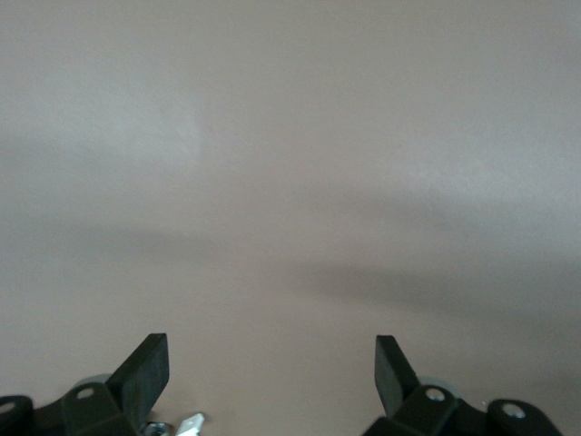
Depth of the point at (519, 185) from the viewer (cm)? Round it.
36 centimetres.

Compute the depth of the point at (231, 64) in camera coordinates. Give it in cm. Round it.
34 centimetres.

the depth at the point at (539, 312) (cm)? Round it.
39 centimetres.

